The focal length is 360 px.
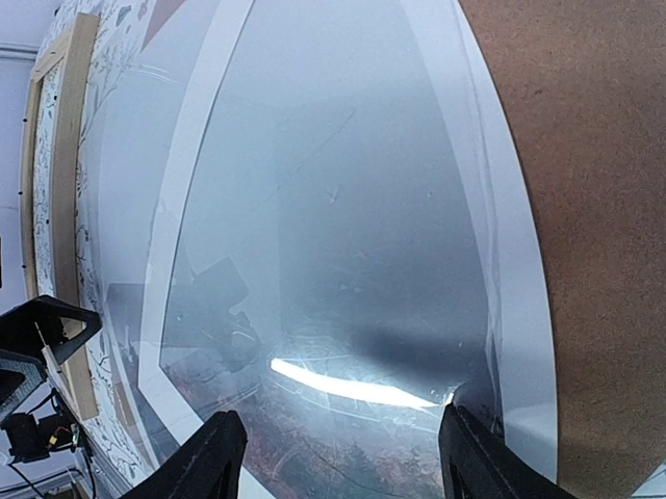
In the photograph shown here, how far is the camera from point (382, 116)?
0.324 ft

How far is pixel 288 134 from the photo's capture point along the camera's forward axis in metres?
0.118

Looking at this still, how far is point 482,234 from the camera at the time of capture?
0.285 feet

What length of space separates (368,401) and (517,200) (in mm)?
79

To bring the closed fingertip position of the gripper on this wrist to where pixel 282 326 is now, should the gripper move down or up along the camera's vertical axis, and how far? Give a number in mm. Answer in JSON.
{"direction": "up", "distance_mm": 23}

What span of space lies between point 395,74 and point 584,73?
5.3 centimetres

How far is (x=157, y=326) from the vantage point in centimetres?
18.8

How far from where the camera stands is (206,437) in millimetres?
76

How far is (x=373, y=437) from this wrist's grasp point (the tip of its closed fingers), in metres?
0.027

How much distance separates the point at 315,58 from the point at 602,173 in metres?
0.094

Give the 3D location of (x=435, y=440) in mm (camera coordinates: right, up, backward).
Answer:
(32, -62, -99)

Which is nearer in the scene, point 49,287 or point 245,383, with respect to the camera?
point 245,383

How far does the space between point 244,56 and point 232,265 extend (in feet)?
0.284

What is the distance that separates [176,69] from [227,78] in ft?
0.158

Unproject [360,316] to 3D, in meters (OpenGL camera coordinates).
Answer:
(0.008, -0.022, -0.110)

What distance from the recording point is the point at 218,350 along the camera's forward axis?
15.5cm

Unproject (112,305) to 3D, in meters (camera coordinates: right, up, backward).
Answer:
(-0.168, -0.044, -0.232)

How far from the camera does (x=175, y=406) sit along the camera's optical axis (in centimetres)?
19.2

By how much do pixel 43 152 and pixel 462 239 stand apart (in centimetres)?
55.7

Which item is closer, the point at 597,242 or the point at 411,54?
the point at 597,242

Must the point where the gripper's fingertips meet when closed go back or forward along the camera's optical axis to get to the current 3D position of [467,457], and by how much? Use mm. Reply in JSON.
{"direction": "back", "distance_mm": 21}

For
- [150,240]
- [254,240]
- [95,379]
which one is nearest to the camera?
[254,240]

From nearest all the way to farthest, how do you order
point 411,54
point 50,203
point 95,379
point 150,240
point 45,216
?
point 411,54 < point 150,240 < point 50,203 < point 95,379 < point 45,216

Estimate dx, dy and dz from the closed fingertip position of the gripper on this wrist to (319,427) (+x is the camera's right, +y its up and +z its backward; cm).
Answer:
(-0.7, -1.8, -3.2)

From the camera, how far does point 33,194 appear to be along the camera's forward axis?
0.444 metres

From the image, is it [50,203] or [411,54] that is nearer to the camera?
[411,54]

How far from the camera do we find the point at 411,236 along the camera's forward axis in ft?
0.322
